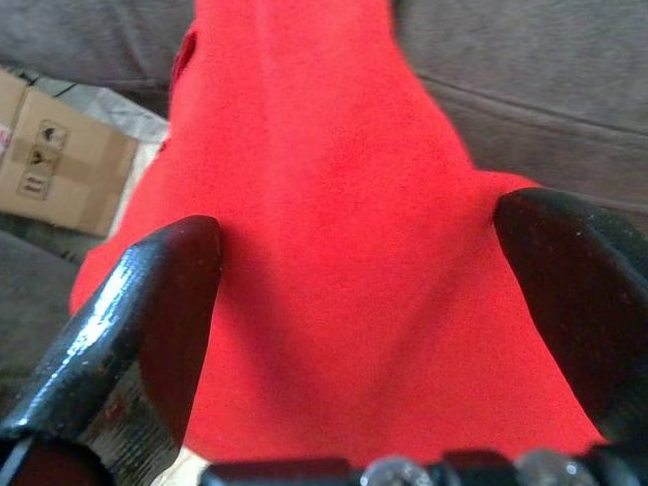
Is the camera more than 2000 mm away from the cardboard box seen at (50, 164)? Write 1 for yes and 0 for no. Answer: 0
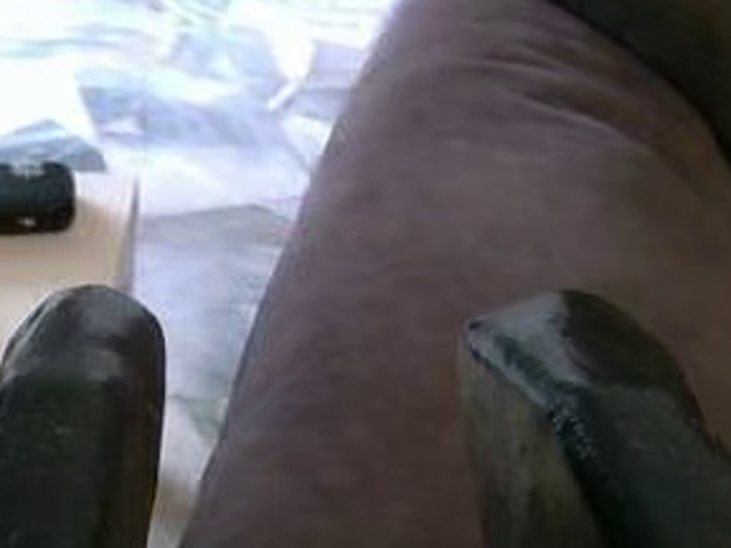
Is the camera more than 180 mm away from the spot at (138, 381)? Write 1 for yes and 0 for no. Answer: 0
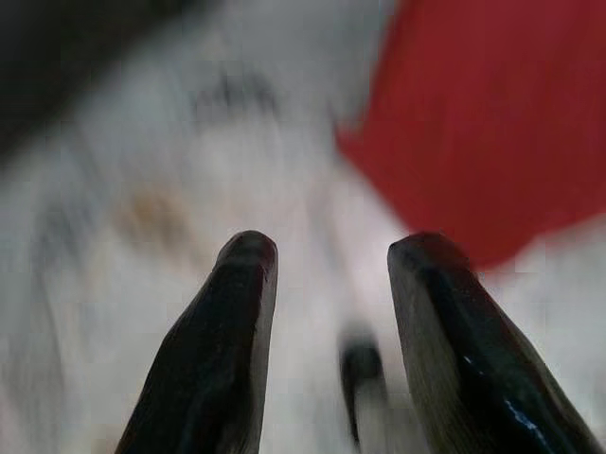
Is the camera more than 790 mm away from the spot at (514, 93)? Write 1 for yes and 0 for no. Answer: 0
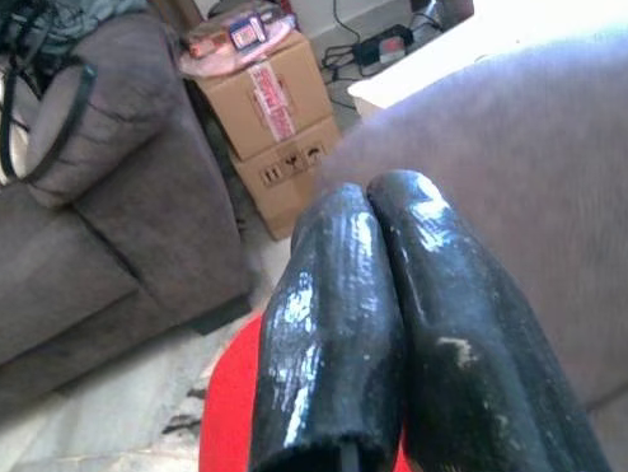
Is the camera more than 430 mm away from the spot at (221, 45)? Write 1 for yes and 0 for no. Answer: 1
